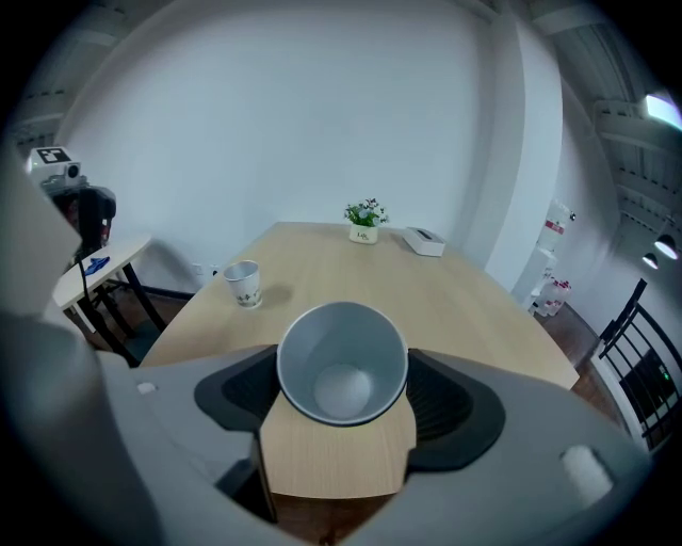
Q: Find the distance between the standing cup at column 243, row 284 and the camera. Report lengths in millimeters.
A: That's 284 mm.
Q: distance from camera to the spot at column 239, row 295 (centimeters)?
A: Depth: 30 cm.
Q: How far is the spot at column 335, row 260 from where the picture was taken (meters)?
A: Around 0.53 m.
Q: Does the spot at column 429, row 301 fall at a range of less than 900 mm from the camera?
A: yes
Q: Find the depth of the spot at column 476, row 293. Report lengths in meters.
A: Somewhere near 0.44 m.
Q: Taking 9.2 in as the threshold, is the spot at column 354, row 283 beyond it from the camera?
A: yes
